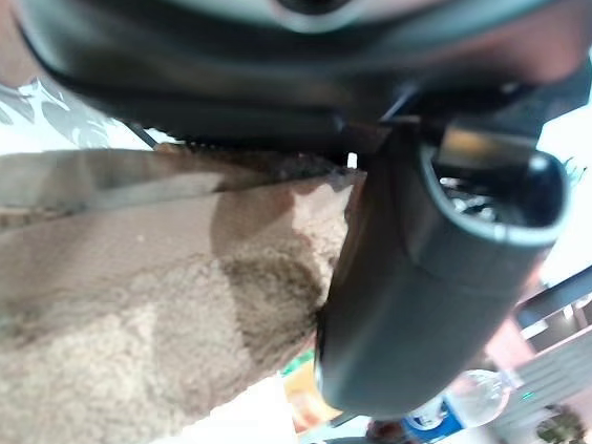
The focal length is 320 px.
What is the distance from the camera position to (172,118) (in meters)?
0.064

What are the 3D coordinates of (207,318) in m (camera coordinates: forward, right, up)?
(0.075, -0.021, -0.023)

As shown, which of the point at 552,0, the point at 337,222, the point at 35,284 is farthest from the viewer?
the point at 337,222

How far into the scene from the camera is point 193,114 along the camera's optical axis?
0.207 feet

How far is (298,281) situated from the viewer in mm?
81

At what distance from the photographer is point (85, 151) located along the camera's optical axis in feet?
0.225

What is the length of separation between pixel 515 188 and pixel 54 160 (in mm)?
86

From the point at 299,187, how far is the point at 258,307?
32 mm

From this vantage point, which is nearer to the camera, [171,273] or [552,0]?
[552,0]

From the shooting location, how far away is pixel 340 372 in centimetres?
7.0

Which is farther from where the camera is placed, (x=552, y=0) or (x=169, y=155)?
(x=169, y=155)

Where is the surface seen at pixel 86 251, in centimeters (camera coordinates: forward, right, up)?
(6.6, -4.2, -0.6)

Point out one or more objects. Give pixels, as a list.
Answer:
- brown cloth (113, 314)

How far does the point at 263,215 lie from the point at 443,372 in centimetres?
5.2

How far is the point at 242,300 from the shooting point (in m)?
0.077

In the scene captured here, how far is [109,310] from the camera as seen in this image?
6.8cm

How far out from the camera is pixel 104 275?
68mm
